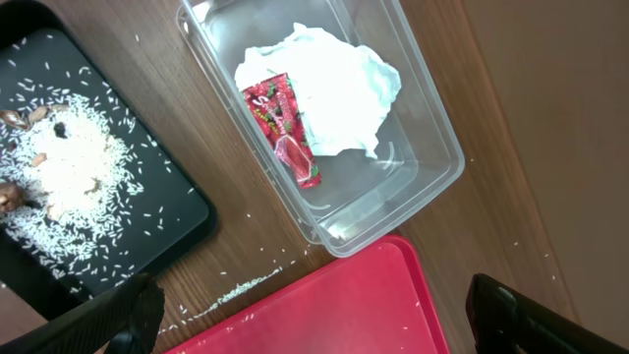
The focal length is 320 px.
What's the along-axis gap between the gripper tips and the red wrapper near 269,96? 11.2 inches.
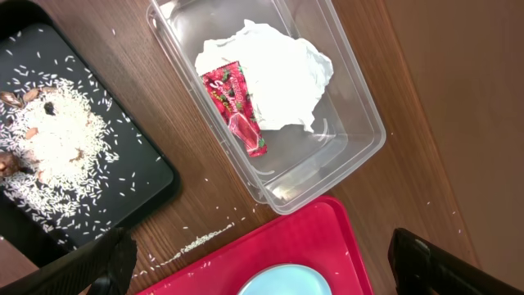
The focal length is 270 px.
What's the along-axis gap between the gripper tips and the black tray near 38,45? 10.6 inches.
